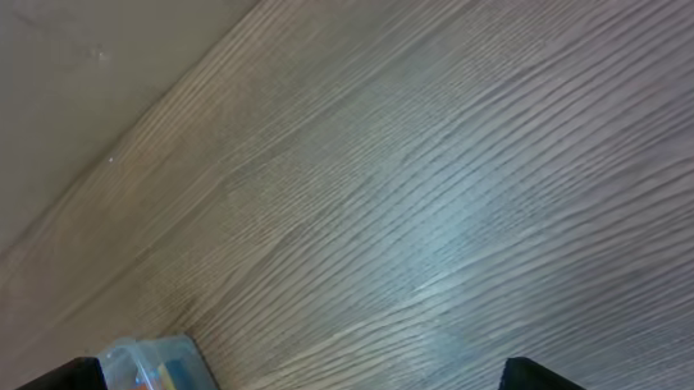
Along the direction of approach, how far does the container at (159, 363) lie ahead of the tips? roughly 28.4 centimetres
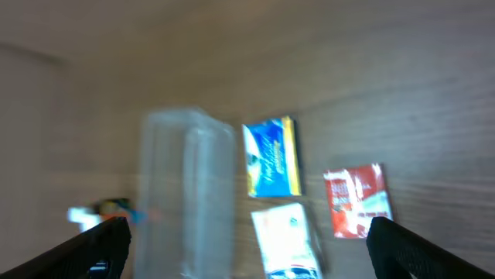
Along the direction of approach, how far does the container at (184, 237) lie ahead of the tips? roughly 29.5 centimetres
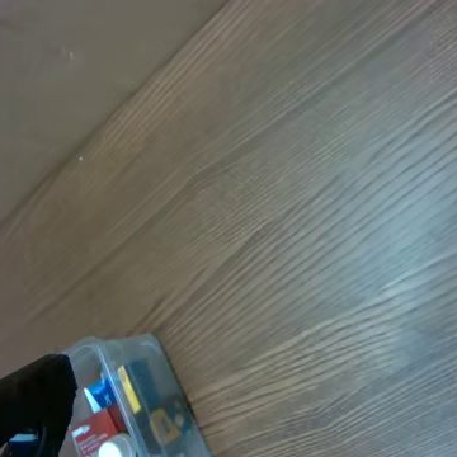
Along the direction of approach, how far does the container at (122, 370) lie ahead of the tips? roughly 26.9 centimetres
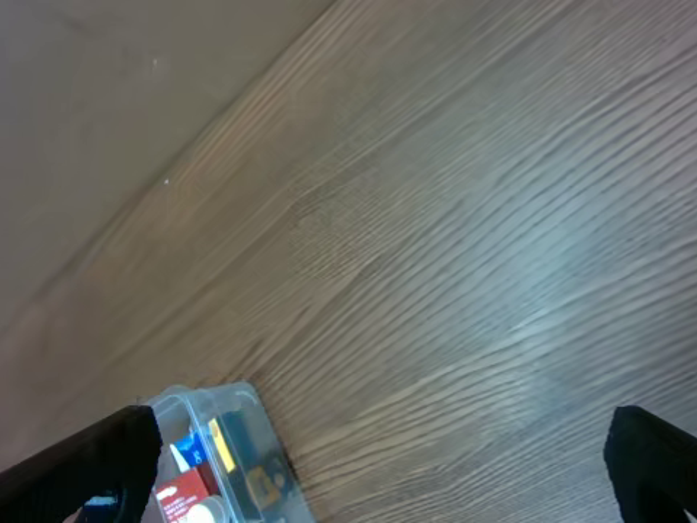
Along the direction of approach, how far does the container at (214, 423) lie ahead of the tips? roughly 26.8 centimetres
